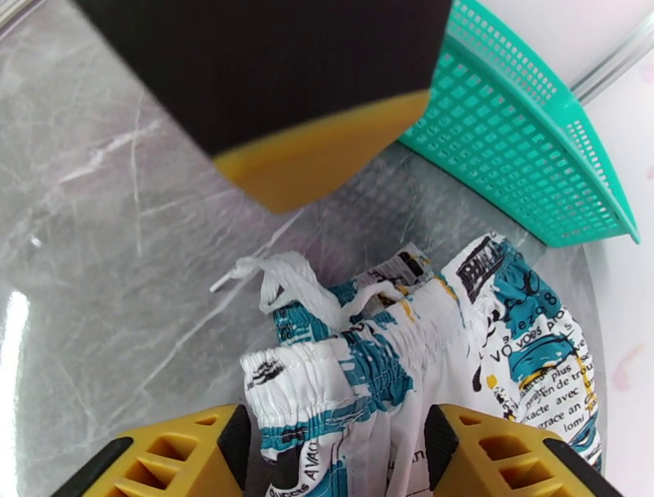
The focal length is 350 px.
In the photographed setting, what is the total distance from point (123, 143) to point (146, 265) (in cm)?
7.2

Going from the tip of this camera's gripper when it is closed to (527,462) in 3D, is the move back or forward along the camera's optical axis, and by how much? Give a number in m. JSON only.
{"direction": "back", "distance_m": 0.036}

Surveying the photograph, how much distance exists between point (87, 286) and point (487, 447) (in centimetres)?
15.6

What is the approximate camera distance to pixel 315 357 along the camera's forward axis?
0.095 meters

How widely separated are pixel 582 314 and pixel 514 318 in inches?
9.07

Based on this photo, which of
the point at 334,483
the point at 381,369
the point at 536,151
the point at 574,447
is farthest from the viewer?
the point at 536,151

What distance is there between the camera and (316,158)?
0.050 meters

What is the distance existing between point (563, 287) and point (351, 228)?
0.264m

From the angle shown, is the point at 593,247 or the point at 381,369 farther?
the point at 593,247

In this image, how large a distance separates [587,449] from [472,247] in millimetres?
162

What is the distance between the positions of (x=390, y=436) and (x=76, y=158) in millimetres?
191

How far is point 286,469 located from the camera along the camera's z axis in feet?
0.272

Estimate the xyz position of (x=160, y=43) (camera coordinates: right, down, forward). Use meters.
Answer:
(-0.019, -0.022, 0.028)

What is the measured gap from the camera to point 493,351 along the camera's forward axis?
16.2cm

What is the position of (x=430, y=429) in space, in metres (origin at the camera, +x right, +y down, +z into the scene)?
(0.027, 0.052, 0.088)

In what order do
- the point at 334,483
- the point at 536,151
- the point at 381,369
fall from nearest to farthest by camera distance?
the point at 334,483, the point at 381,369, the point at 536,151

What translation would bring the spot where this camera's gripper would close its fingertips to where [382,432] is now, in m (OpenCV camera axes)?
(0.013, 0.012, 0.012)

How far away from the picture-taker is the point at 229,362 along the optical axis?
0.449ft

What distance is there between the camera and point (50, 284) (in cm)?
10.7

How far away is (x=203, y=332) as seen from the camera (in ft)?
0.448

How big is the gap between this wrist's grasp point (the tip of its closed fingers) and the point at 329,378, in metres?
0.014

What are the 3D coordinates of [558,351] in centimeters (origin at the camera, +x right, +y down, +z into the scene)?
(13.0, 5.9, 16.3)

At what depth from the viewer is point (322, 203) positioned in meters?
0.195

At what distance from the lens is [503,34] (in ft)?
1.023

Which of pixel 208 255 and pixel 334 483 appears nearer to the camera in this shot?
pixel 334 483

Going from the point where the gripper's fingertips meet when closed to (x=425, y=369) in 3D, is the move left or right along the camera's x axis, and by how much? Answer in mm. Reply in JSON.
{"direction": "right", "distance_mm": 31}

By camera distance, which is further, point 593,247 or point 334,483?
point 593,247
